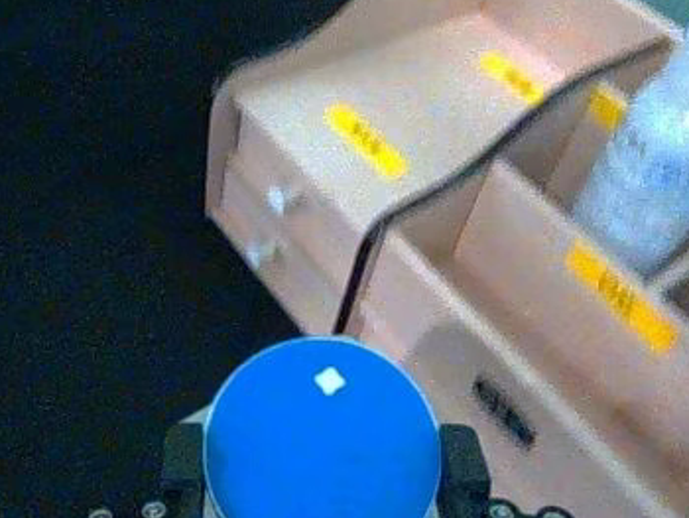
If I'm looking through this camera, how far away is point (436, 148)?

around 364 mm

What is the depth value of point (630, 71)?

around 357 mm

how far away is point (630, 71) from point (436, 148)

around 94 mm

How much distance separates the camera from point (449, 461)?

around 154 mm

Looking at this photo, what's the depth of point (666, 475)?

around 323 mm

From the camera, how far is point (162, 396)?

around 348 mm

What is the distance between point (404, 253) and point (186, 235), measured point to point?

around 148 mm

